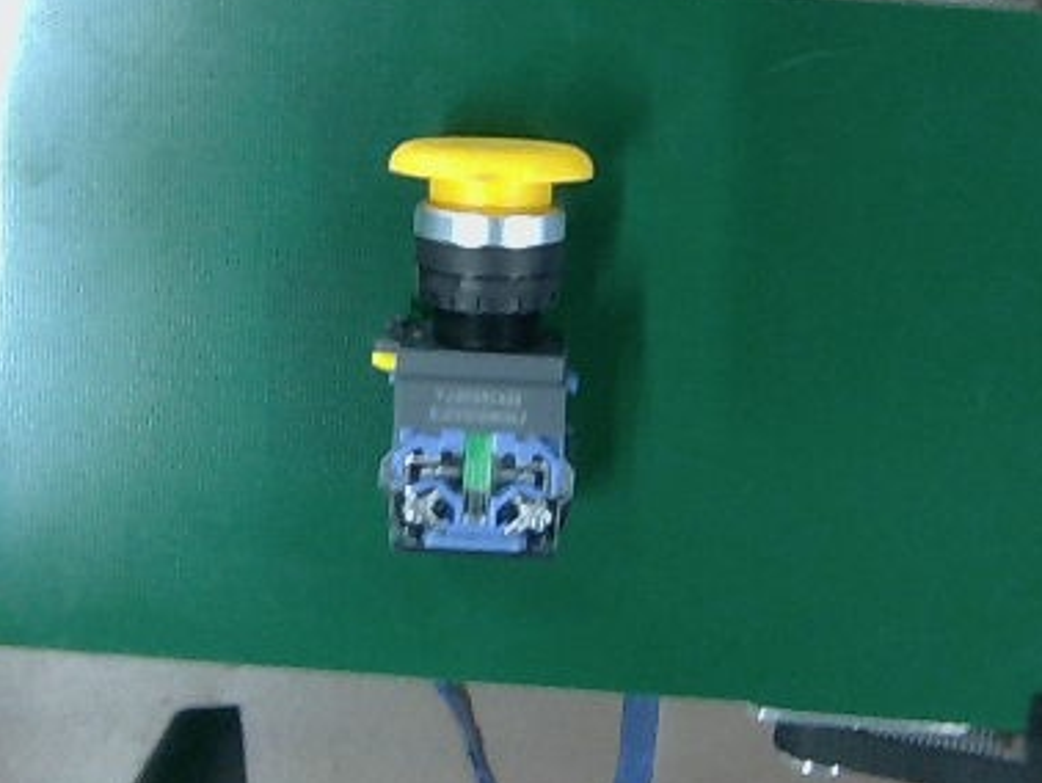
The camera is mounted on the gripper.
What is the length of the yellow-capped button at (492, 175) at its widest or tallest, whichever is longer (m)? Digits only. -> 0.034
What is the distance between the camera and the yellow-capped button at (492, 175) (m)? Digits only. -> 0.245
